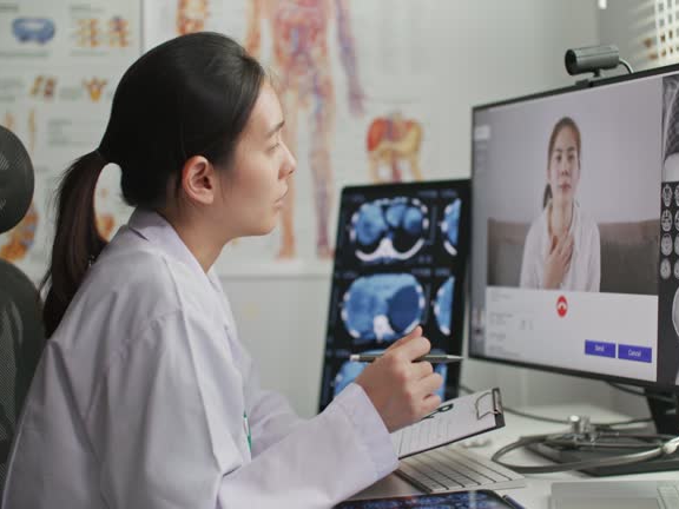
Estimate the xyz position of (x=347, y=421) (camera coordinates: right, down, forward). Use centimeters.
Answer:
(1, 19, 102)

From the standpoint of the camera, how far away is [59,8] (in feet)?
6.73

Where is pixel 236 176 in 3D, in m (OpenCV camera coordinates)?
(-0.13, -0.10, 1.13)

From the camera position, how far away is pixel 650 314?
4.21 feet

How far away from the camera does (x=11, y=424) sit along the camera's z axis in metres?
1.14

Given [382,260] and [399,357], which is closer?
[399,357]

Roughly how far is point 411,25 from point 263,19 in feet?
1.16

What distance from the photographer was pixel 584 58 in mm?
1423

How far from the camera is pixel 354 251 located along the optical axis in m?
1.82

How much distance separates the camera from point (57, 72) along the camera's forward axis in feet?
6.73

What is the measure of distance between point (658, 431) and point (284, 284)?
978 millimetres

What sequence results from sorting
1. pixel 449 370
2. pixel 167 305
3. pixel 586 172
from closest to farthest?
pixel 167 305, pixel 586 172, pixel 449 370

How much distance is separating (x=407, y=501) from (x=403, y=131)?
1207 millimetres

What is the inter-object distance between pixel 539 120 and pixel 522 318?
0.34 metres

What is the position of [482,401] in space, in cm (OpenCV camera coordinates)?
(20, 21, 124)

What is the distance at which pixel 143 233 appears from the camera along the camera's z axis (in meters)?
1.09

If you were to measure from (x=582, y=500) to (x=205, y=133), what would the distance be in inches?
25.2

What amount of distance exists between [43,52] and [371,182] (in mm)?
806

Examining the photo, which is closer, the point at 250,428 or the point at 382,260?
the point at 250,428

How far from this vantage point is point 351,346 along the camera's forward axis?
1.77 meters

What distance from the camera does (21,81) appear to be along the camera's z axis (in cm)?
204

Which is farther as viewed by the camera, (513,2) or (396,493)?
(513,2)

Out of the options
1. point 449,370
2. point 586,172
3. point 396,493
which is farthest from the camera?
point 449,370
